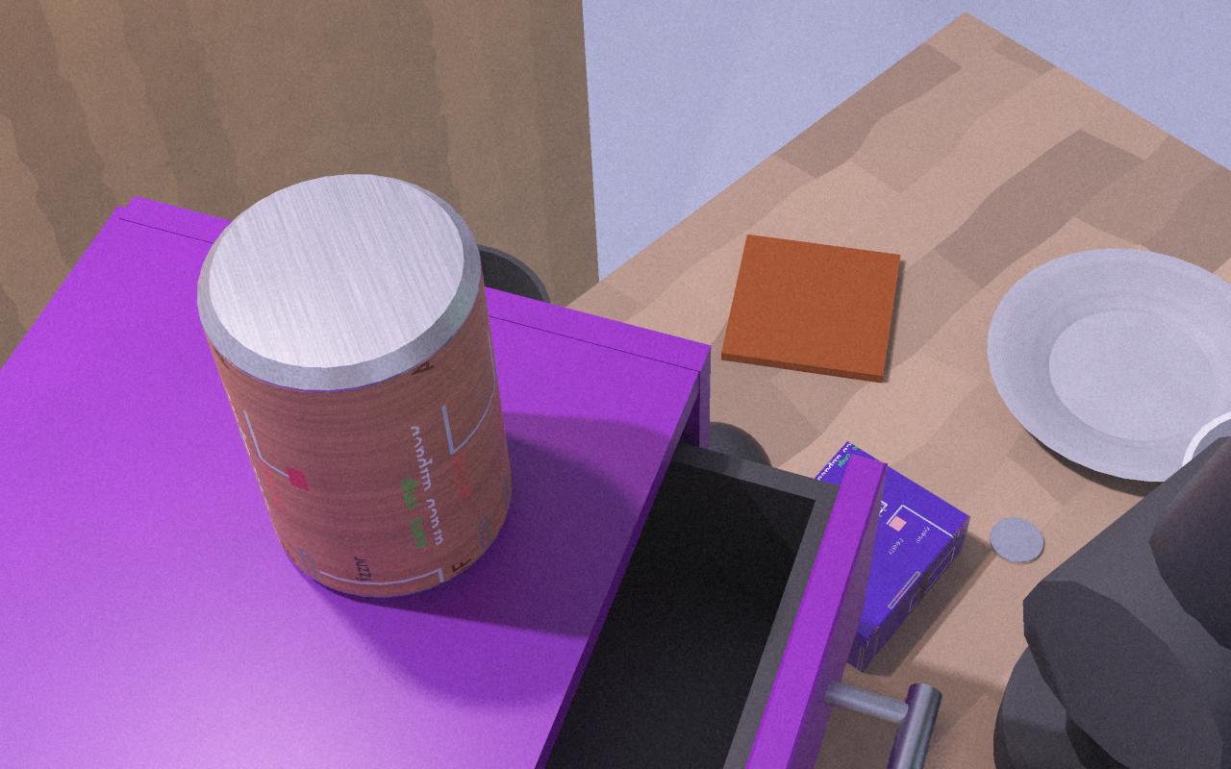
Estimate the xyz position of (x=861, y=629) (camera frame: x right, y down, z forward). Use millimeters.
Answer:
(104, 103, 729)

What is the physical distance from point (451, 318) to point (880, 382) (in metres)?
0.440

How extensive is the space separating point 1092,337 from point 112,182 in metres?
0.620

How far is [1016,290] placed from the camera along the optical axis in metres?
0.854

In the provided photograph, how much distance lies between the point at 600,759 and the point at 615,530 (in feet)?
0.361

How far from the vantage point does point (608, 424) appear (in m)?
0.549

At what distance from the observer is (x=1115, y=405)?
825 millimetres

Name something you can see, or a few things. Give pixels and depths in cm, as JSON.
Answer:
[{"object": "coin", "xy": [1016, 540], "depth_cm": 78.4}, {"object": "plate", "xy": [1115, 358], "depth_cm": 84.2}]

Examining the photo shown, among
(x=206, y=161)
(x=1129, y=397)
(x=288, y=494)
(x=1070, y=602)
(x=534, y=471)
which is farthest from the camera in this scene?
(x=206, y=161)

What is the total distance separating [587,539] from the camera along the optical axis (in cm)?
52.3

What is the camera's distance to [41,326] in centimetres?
58.1

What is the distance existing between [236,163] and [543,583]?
2.394 ft

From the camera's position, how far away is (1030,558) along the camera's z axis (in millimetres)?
778

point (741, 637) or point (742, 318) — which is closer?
point (741, 637)

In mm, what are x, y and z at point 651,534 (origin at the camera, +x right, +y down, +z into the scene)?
(13, 54, 620)

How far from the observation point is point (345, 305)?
0.439 metres

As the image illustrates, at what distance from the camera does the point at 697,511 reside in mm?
597

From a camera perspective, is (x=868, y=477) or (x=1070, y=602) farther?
(x=1070, y=602)
